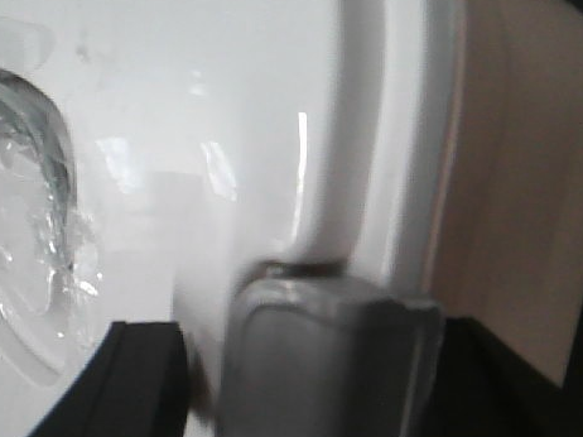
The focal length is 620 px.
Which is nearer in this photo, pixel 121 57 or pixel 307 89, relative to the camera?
pixel 307 89

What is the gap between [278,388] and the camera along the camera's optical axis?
0.09m

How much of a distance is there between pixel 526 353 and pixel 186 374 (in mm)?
100

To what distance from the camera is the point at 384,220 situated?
93 millimetres

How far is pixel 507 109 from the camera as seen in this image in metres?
0.13

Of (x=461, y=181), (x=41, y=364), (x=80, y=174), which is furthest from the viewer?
(x=41, y=364)

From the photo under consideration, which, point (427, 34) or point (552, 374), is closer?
point (427, 34)

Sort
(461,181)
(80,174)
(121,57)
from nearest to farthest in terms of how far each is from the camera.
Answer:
(461,181) → (121,57) → (80,174)

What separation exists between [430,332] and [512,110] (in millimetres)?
70

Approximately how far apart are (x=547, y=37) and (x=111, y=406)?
4.94 inches

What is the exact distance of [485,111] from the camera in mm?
123

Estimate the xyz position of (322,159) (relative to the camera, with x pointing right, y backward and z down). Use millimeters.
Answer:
(5, -93, -9)

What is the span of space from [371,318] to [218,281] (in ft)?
0.14

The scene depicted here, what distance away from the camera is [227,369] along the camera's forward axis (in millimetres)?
101

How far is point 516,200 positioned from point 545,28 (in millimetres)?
42

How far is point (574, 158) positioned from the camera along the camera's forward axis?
16.0 cm

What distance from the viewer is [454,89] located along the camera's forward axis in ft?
0.29

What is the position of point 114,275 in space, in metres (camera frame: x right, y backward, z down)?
(-0.044, -0.155, 0.014)

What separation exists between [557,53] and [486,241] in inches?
2.03

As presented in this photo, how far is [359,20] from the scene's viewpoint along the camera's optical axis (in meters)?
0.09

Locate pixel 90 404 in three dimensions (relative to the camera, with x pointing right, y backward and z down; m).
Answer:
(-0.026, -0.082, 0.024)

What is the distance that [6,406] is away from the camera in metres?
0.21

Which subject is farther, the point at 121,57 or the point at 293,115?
the point at 121,57
